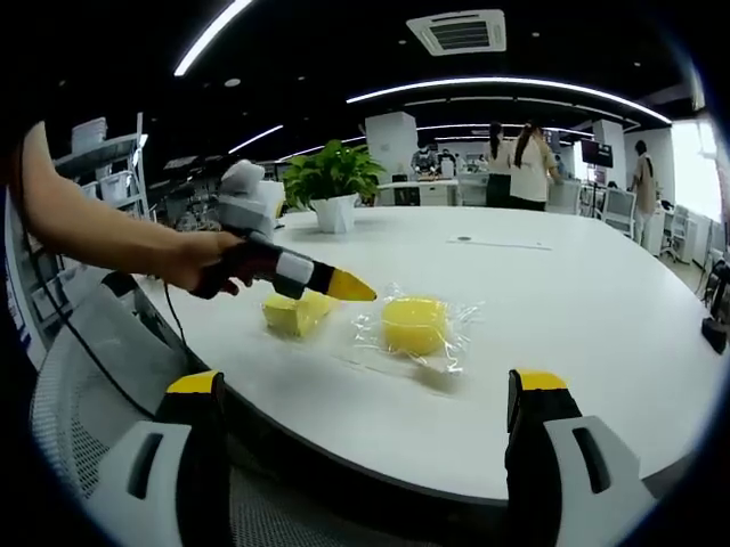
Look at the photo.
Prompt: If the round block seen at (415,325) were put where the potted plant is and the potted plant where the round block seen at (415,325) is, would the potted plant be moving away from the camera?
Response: no

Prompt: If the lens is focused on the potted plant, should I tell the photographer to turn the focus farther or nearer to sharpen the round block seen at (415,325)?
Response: nearer

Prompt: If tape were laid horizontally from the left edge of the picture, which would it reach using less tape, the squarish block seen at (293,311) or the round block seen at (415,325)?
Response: the squarish block

